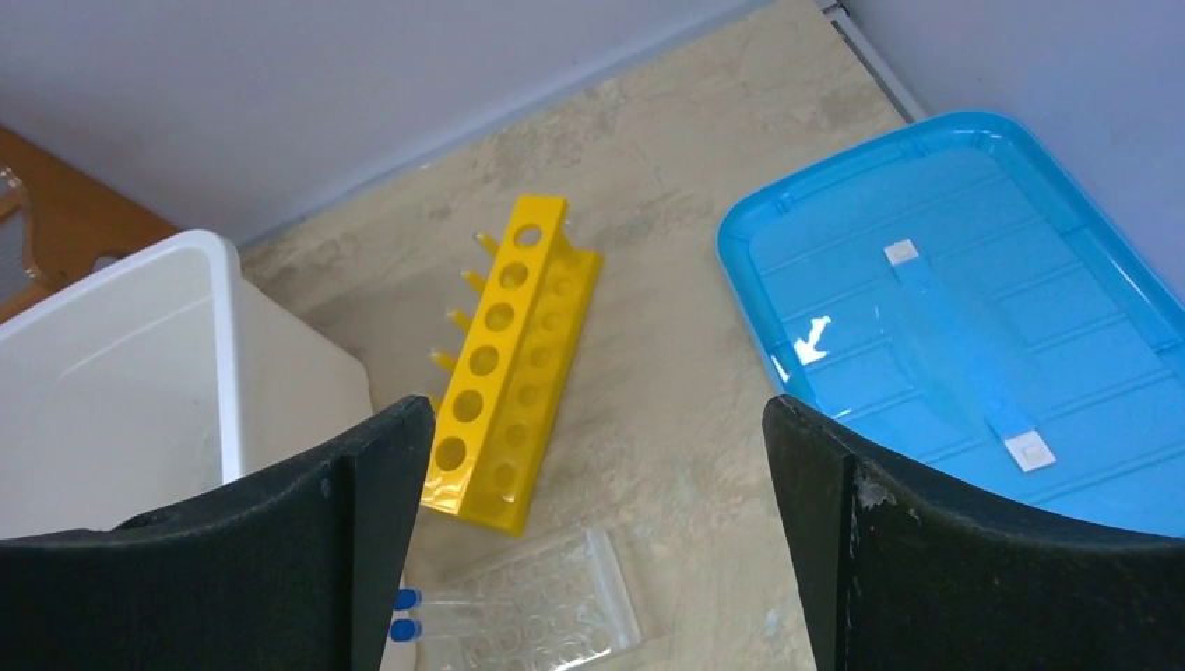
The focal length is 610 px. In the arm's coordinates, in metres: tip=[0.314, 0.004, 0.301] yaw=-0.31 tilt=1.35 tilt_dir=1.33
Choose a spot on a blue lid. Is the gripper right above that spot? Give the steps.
Blue lid: pixel (964, 323)
Going straight down, the gripper lands at: (737, 548)
Gap right in the image ≈ 0.165 m
Gap up in the image ≈ 0.136 m
Image right, in the arm's axes = (cos(yaw), sin(yaw)) = (cos(-0.31), sin(-0.31)) = (0.952, -0.305)
Image up, in the arm's axes = (-sin(yaw), cos(yaw)) = (0.305, 0.952)
Move = gap right × image right + gap up × image up = 0.165 × (0.952, -0.305) + 0.136 × (0.305, 0.952) = (0.199, 0.079) m
Target = tip + move = (0.314, 0.004) + (0.199, 0.079) = (0.513, 0.083) m
Distance to move = √(0.199² + 0.079²) = 0.214 m
Lined up (within 0.02 m)? 0.214 ≥ 0.02, so no
